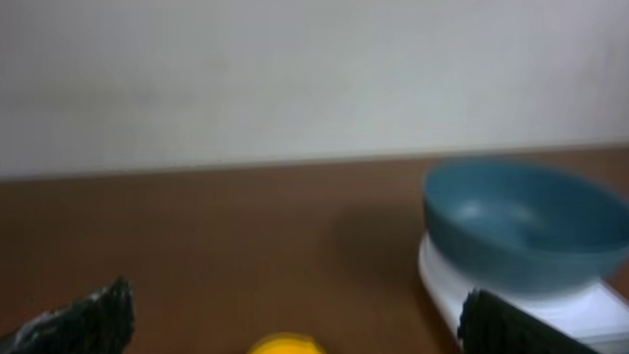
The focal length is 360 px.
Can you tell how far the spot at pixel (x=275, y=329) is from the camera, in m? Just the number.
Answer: 0.32
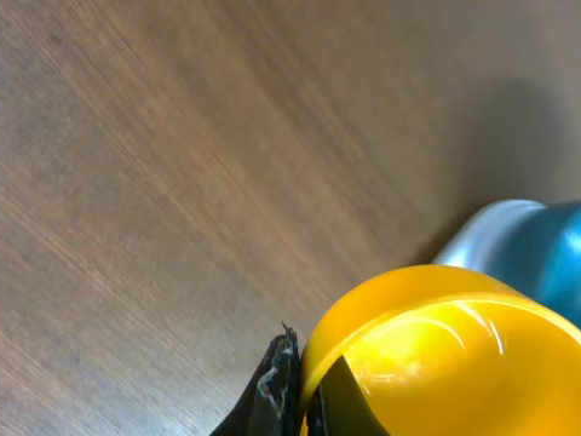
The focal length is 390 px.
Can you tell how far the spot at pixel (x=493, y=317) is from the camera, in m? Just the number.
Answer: 0.09
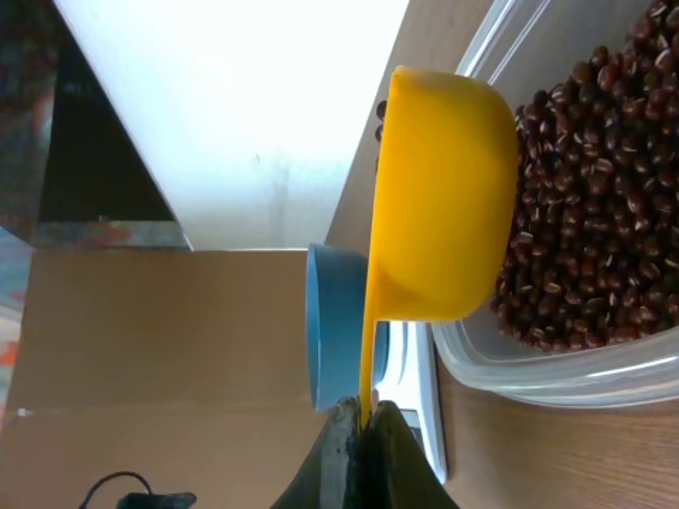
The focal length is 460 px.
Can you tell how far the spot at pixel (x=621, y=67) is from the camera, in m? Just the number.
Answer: 0.13
